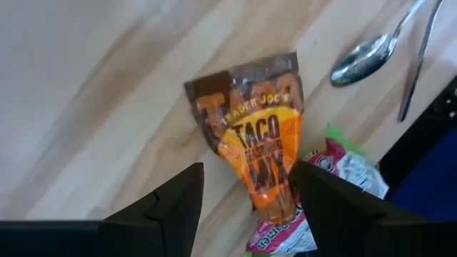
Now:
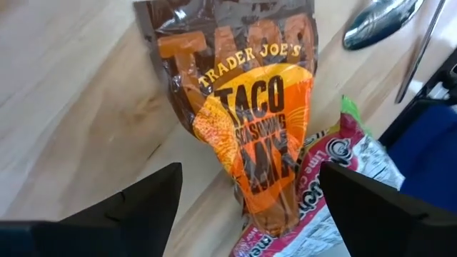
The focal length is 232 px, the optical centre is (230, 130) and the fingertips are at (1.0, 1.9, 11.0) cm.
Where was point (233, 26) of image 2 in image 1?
[242, 87]
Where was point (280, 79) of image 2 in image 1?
[276, 117]
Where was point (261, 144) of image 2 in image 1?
[263, 160]
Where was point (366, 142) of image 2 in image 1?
[349, 159]
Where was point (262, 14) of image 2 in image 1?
[260, 78]
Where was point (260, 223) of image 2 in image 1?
[264, 216]
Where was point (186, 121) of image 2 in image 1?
[213, 146]
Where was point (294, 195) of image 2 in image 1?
[289, 196]
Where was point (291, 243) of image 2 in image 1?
[292, 234]
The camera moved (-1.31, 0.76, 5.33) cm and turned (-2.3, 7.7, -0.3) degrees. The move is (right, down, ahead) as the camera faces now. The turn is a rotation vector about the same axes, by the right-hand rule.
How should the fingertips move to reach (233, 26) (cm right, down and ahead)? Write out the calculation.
Match in image 1: (242, 87)
Lens distortion: small
With the camera's turn undone = (242, 87) rotated by (2.3, -7.7, 0.3) degrees = (211, 77)
Disparity in y = 77 − 26 = 51 px
Pixels from centre = 77 − 130 = -53 px
Depth = (focal length × move down − pixels from centre × move ahead) / disparity = (232 × 0.76 − (-53) × 5.33) / 51 = (176.32 − (-282.49)) / 51 = 458.81 / 51 = 9.0 cm
Right of the camera = (x − centre x) × depth / focal length = (233 − 230) × 9.0 / 232 = 0.1 cm
Down from the camera = (y − centre y) × depth / focal length = (26 − 130) × 9.0 / 232 = -4.0 cm
From the fingertips = (right, down, depth) − fingertips = (0.1, -4.0, 9.0) − (1.0, 1.9, 11.0) = (-0.9, -5.9, -2.0) cm
Would closing now pinch that exact spot? no
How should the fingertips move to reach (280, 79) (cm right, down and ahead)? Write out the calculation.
Match in image 1: (276, 117)
Lens distortion: small
With the camera's turn undone = (276, 117) rotated by (2.3, -7.7, 0.3) degrees = (244, 108)
Disparity in x = 244 − 280 = -36 px
Pixels from centre = 244 − 230 = 14 px
Depth = (focal length × move right − pixels from centre × move ahead) / disparity = (232 × (-1.31) − 14 × 5.33) / (-36) = (-303.92 − 74.62) / (-36) = -378.54 / (-36) = 10.5 cm
Right of the camera = (x − centre x) × depth / focal length = (280 − 230) × 10.5 / 232 = 2.3 cm
Down from the camera = (y − centre y) × depth / focal length = (79 − 130) × 10.5 / 232 = -2.3 cm
From the fingertips = (right, down, depth) − fingertips = (2.3, -2.3, 10.5) − (1.0, 1.9, 11.0) = (1.3, -4.2, -0.5) cm
Would closing now pinch that exact spot? no
